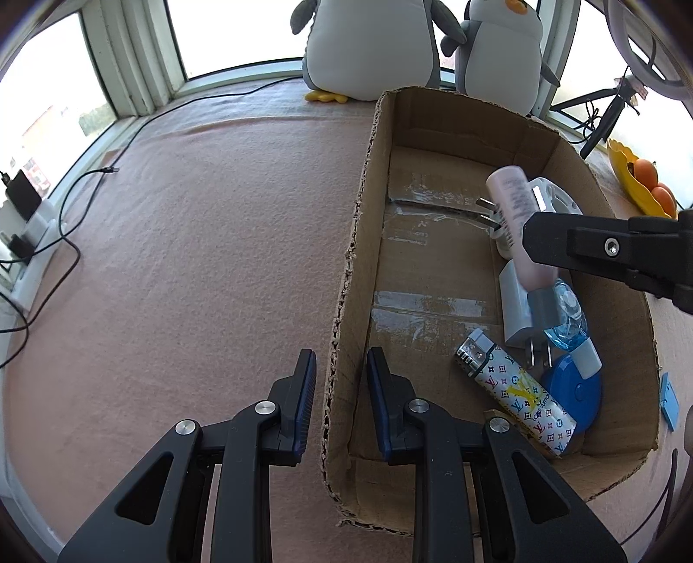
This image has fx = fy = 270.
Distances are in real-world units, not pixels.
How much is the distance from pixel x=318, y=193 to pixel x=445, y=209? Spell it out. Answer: nine centimetres
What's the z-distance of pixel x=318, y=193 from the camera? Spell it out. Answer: nineteen centimetres
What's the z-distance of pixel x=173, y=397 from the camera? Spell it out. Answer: twelve centimetres
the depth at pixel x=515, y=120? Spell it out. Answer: sixteen centimetres
